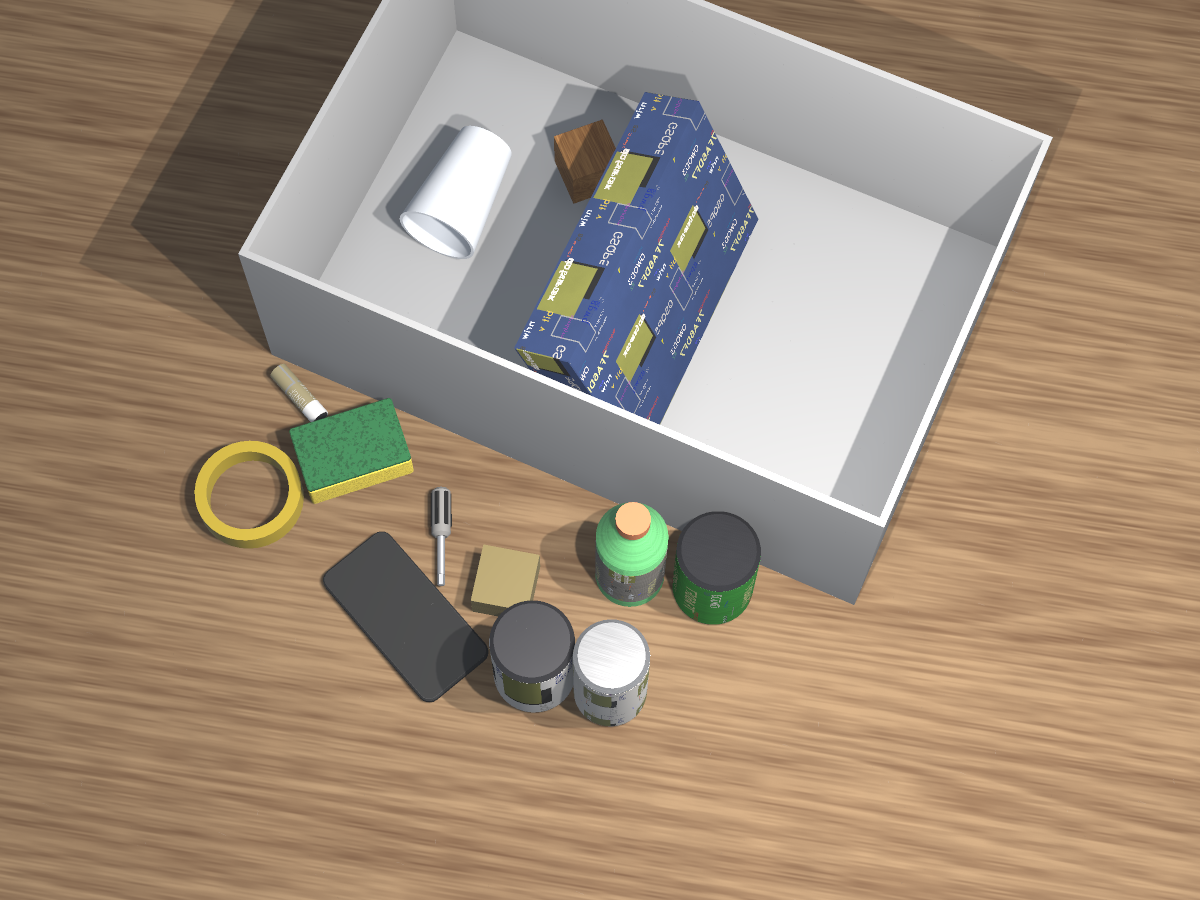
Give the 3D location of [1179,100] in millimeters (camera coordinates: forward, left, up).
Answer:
(2236, -580, 350)

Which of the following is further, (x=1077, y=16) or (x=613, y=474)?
(x=1077, y=16)

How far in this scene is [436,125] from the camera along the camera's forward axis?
2.22m

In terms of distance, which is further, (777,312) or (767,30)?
(777,312)

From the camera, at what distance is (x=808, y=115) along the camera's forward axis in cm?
210.7

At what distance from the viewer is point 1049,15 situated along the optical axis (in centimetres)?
227.0

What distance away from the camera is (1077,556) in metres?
2.06

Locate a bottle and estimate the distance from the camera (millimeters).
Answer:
(631, 554), 1932 millimeters

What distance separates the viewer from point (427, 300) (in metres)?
2.15

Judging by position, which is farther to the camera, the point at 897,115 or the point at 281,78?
the point at 281,78

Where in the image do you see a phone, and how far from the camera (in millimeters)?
(405, 616), 2032 millimeters

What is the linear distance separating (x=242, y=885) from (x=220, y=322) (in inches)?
21.29

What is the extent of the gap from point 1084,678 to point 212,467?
0.82 metres

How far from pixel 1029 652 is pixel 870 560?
0.691 feet

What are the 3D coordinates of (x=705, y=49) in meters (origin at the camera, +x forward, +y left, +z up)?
(2.081, -0.098, 0.373)

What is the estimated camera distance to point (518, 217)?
2.18 meters

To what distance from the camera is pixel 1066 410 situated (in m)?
2.12

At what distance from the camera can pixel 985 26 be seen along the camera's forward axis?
7.431 feet

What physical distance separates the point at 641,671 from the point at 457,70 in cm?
68.8
